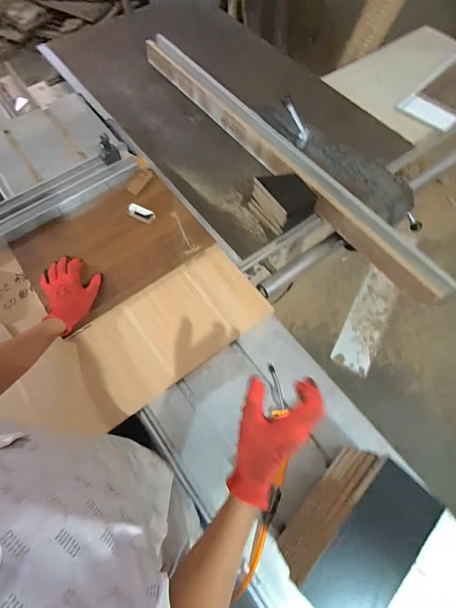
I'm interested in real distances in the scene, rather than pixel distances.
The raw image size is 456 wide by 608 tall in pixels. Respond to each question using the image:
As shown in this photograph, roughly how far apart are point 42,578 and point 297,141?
0.970 m

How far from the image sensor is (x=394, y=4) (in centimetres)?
100.8

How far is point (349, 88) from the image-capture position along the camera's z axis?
3.574 feet

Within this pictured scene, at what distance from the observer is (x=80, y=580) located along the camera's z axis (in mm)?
176

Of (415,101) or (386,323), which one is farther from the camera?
(386,323)

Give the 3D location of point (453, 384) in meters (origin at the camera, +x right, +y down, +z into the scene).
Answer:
(1.159, 0.426, 1.657)

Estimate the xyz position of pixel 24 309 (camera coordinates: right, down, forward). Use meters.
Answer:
(-0.491, 0.013, 0.658)

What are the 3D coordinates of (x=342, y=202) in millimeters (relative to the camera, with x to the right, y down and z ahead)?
(273, -253, 769)

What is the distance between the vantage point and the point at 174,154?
968 mm

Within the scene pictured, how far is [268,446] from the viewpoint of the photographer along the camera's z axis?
384 mm

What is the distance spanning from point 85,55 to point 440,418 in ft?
7.967

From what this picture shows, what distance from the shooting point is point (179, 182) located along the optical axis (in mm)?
859

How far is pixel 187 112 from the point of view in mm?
977

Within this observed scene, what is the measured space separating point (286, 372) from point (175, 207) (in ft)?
1.689

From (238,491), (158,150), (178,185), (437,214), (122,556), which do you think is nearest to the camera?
(122,556)

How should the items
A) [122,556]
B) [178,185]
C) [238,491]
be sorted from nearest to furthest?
1. [122,556]
2. [238,491]
3. [178,185]

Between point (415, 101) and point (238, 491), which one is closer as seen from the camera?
point (238, 491)

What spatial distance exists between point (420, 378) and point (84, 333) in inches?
62.09

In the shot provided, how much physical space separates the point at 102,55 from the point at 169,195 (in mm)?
984

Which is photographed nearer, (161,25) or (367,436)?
(367,436)

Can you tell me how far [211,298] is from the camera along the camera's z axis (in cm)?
71.1

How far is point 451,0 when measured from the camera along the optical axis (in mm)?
1588

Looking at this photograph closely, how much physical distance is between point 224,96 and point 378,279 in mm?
1232
